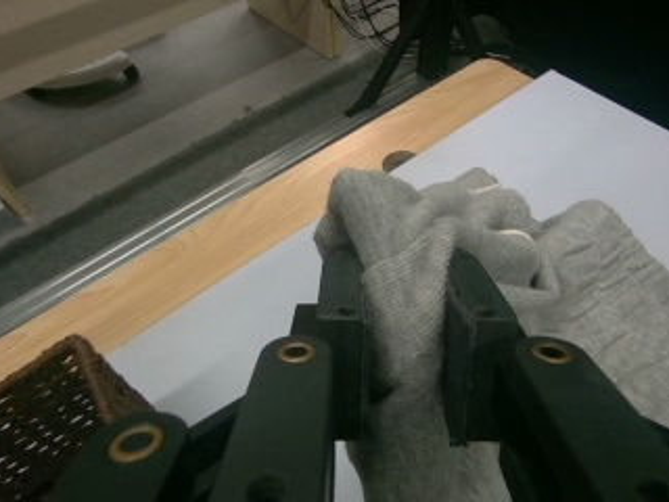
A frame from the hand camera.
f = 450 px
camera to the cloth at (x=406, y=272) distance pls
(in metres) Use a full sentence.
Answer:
The camera sees the cloth at (x=406, y=272) at a depth of 0.094 metres.
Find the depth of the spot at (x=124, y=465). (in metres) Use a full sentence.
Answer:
The z-distance from the camera to the spot at (x=124, y=465) is 0.054 metres.
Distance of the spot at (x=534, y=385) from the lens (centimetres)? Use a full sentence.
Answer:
Seen from the camera, the spot at (x=534, y=385) lies at a depth of 6.2 centimetres.
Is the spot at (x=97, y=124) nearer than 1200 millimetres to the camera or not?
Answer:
No.
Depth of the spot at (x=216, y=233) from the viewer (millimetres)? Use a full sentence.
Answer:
The spot at (x=216, y=233) has a depth from the camera of 493 millimetres.
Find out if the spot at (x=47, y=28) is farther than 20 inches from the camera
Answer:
Yes.
